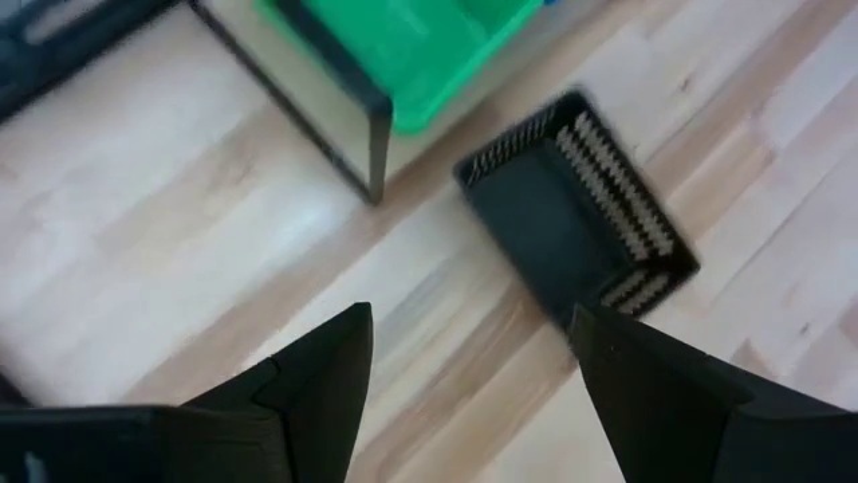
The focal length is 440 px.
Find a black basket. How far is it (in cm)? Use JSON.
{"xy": [558, 195], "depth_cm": 35.0}
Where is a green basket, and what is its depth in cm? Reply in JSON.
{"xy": [421, 42], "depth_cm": 27.9}
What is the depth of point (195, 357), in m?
0.298
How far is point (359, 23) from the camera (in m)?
0.276
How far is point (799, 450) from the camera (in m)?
0.048
